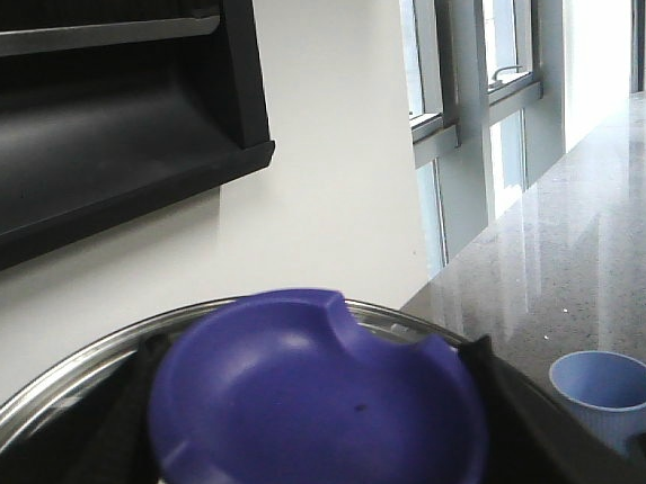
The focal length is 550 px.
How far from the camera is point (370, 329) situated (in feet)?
0.678

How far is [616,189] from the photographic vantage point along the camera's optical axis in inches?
45.96

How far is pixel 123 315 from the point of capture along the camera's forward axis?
45.7 centimetres

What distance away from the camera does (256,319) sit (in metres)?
0.105

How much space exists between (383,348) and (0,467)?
60 millimetres

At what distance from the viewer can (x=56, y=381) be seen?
6.96 inches

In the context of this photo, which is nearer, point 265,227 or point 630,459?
point 630,459

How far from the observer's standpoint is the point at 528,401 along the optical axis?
8.3 cm

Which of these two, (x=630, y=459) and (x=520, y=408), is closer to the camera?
(x=520, y=408)

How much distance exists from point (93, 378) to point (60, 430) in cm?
11.6

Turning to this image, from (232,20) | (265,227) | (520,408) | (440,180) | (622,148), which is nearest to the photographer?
(520,408)

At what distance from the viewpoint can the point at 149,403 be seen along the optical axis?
0.290ft

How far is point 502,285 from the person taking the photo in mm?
848

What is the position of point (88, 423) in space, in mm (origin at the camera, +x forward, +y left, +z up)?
(76, 32, -24)

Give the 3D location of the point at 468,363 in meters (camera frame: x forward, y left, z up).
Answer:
(0.097, -0.025, -0.021)

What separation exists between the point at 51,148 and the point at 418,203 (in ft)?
1.967

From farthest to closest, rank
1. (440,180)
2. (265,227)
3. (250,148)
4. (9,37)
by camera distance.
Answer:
1. (440,180)
2. (265,227)
3. (250,148)
4. (9,37)

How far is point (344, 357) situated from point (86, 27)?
1.054ft

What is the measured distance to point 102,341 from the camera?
0.188m

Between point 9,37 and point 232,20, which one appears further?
point 232,20

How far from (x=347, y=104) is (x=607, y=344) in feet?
1.397

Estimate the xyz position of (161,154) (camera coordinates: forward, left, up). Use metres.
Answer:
(0.418, 0.122, 0.066)

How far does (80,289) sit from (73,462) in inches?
15.33
